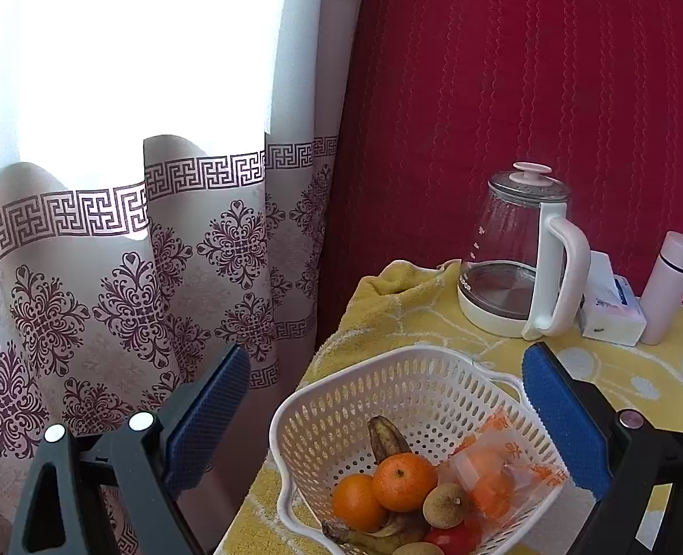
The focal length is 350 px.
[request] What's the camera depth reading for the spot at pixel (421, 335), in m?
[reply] roughly 0.416 m
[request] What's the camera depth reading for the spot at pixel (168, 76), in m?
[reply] roughly 0.404 m
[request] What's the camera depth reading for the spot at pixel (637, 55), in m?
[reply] roughly 0.513 m
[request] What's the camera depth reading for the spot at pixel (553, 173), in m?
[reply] roughly 0.687 m
